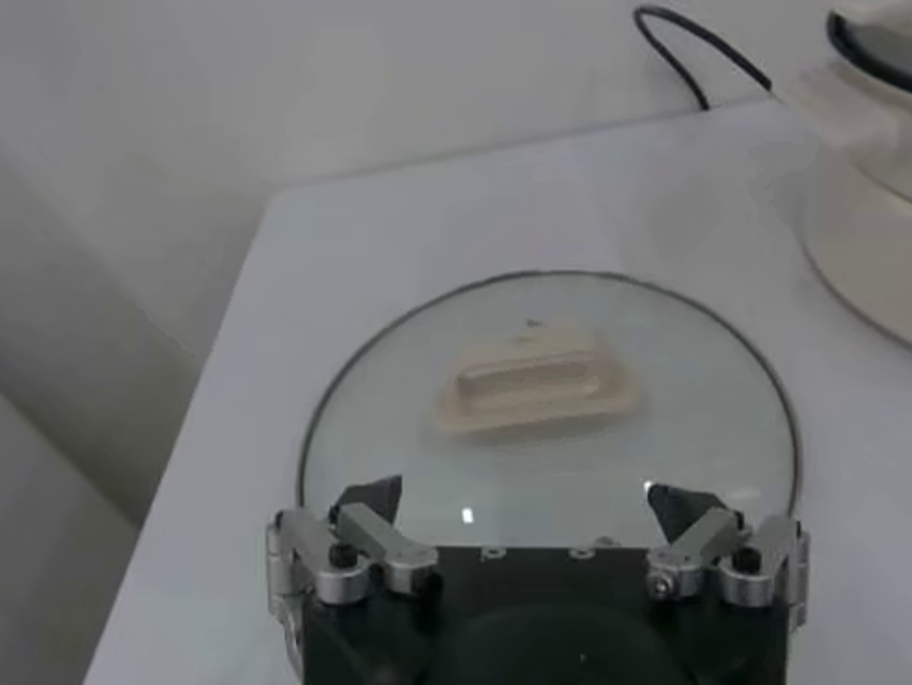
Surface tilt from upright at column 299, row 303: 90 deg
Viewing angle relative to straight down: 48 deg
